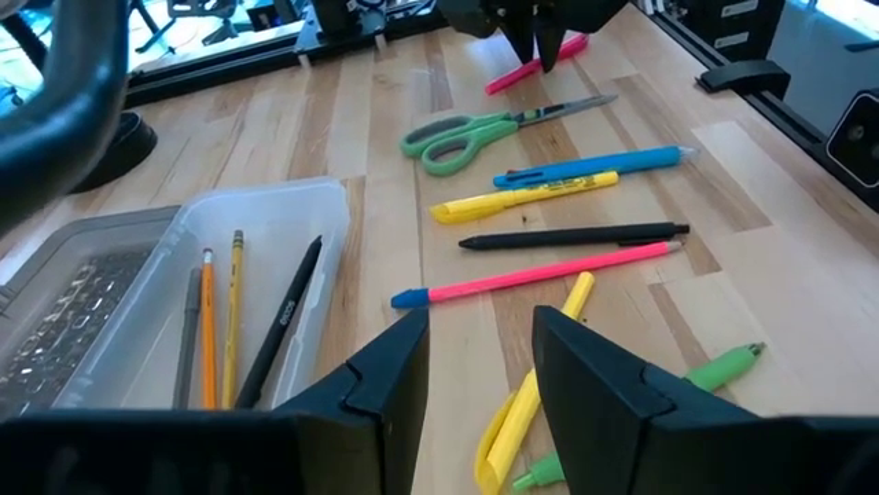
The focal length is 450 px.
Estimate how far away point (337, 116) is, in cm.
48.4
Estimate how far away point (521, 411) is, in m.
0.216
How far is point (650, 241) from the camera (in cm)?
27.8
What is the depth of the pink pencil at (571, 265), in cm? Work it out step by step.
Physical size ≈ 17.8 cm
Endpoints: (392, 303), (676, 243)
Size in the image = √((676 - 392)² + (303 - 243)²) = 290 px
Distance = focal length · physical size / size in the image = 450 · 17.8 / 290 = 27.6 cm
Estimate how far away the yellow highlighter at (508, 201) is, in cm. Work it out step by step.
Physical size ≈ 13.6 cm
Endpoints: (432, 216), (618, 180)
Size in the image = √((618 - 432)² + (216 - 180)²) = 189 px
Distance = focal length · physical size / size in the image = 450 · 13.6 / 189 = 32.4 cm
